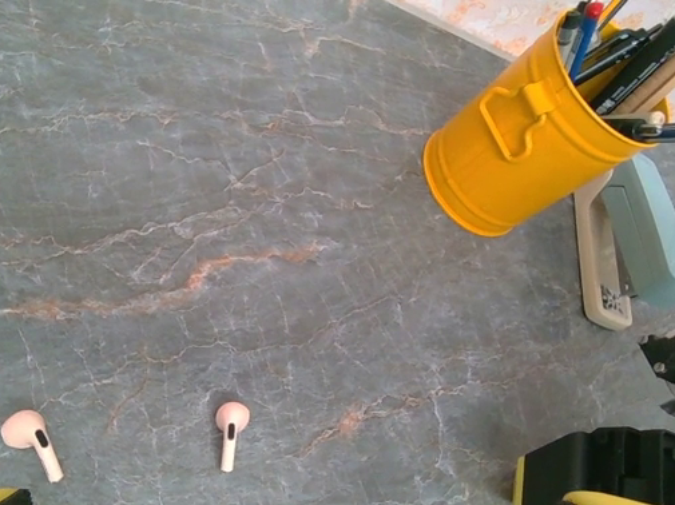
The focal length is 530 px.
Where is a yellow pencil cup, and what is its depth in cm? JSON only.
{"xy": [525, 143], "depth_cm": 30.0}
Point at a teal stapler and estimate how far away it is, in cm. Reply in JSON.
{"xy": [632, 246], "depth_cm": 38.1}
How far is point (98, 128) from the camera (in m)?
0.280
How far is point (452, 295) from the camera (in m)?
0.350
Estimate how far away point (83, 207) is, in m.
0.263
